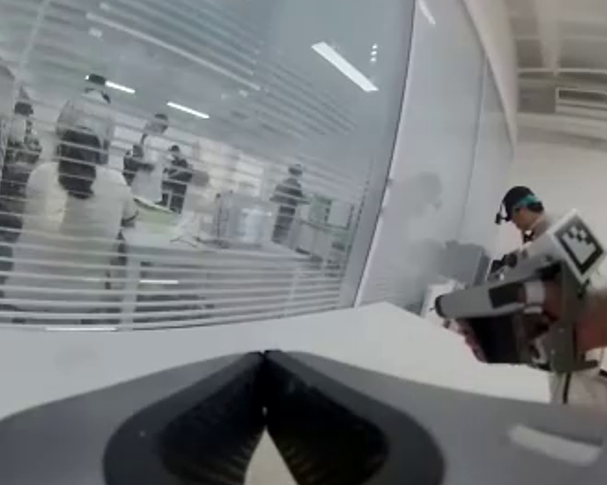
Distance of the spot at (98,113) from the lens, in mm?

249

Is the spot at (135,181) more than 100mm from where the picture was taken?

yes

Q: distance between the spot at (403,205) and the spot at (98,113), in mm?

787

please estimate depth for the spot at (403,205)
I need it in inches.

32.5

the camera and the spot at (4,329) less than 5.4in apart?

no

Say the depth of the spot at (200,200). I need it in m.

0.381

